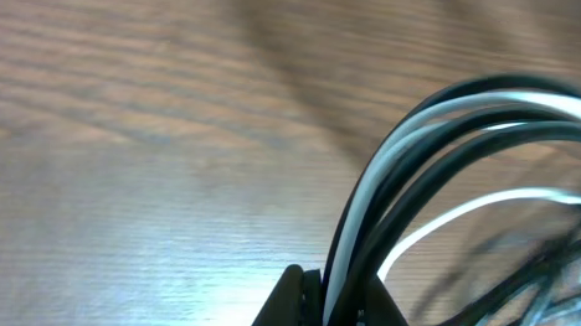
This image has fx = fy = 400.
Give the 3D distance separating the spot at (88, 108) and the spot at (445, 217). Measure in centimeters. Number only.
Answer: 26.8
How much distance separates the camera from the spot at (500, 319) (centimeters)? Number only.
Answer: 31.9
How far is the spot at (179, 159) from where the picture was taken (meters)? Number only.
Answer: 0.286
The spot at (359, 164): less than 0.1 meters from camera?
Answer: No
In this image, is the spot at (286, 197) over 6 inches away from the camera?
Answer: Yes
